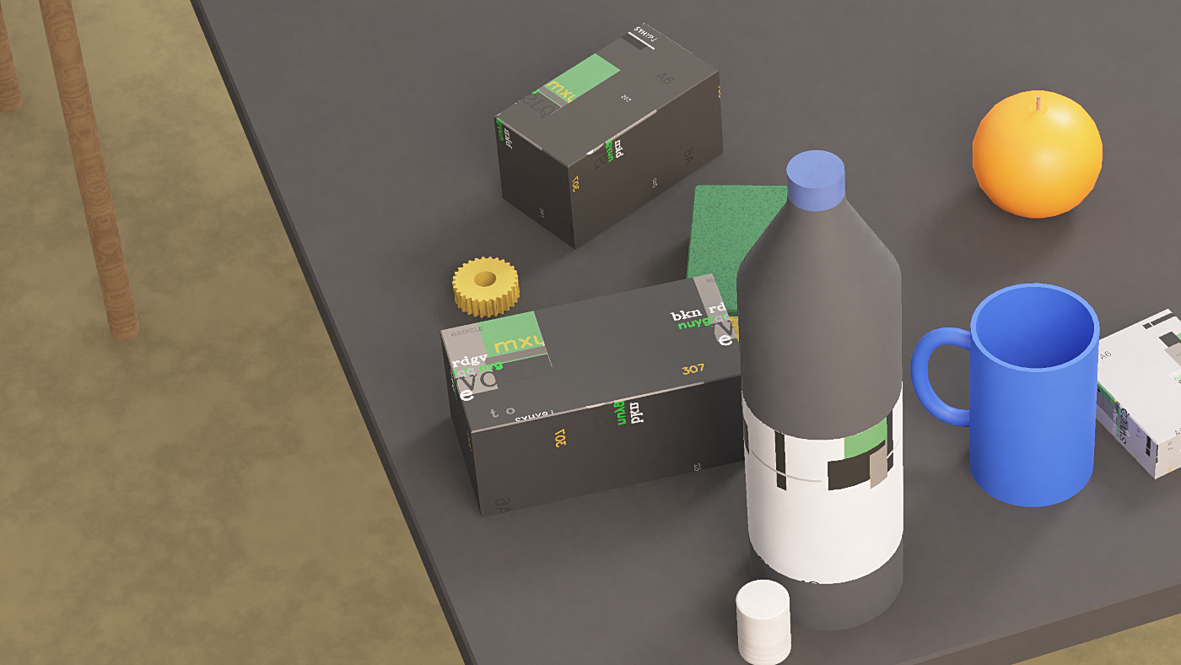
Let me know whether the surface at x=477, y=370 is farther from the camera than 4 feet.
yes
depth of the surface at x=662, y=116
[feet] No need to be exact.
8 feet
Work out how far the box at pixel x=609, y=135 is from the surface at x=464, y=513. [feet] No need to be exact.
1 foot
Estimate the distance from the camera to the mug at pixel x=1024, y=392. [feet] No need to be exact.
7 feet
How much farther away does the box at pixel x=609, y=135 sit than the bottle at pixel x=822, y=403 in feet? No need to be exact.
1 foot
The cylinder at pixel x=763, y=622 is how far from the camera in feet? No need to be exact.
7 feet
